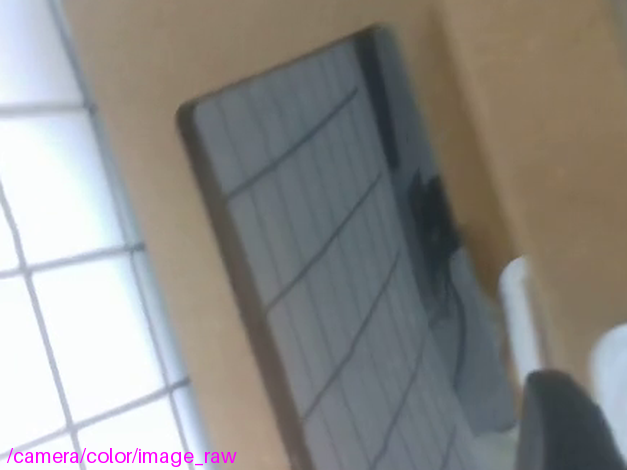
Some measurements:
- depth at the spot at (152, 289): 29.5 cm.
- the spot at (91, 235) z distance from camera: 28.1 cm.
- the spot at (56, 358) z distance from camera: 25.7 cm.
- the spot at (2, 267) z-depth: 25.2 cm.
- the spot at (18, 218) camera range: 26.1 cm.
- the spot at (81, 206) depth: 28.1 cm.
